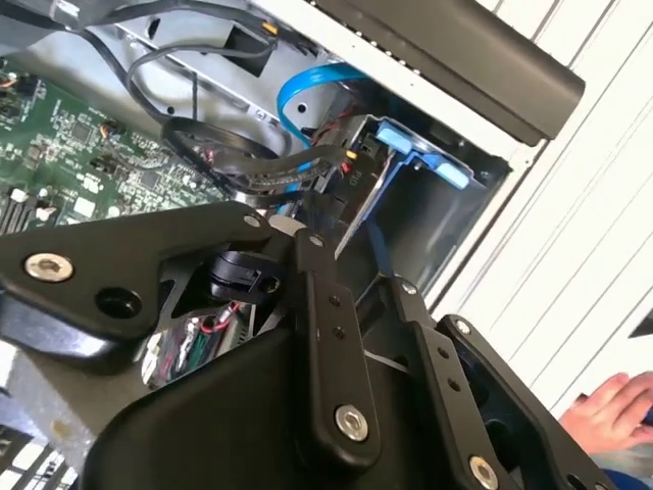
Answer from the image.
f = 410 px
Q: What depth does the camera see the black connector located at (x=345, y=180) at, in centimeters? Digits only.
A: 19.4
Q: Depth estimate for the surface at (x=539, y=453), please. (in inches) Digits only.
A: 3.2
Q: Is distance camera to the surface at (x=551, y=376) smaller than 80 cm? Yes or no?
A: Yes.
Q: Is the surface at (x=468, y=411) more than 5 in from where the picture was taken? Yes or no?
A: No.
